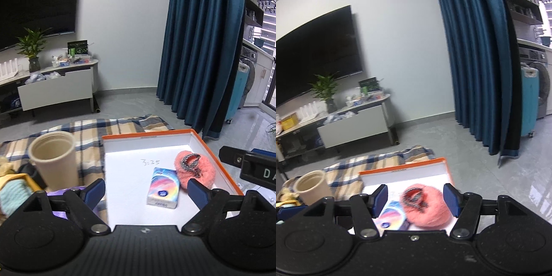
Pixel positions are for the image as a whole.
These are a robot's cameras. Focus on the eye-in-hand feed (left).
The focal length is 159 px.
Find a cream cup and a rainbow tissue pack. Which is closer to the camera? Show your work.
Cream cup: at (54, 159), depth ≈ 20.4 cm
Rainbow tissue pack: at (163, 186), depth ≈ 26.6 cm
Comparison: 20.4 < 26.6
Closer to the camera: cream cup
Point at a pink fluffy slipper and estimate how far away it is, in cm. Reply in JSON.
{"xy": [198, 169], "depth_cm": 27.5}
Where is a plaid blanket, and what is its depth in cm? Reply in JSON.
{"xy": [96, 131], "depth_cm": 43.5}
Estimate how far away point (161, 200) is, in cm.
25.0
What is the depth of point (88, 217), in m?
0.065
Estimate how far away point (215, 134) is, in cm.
109.7
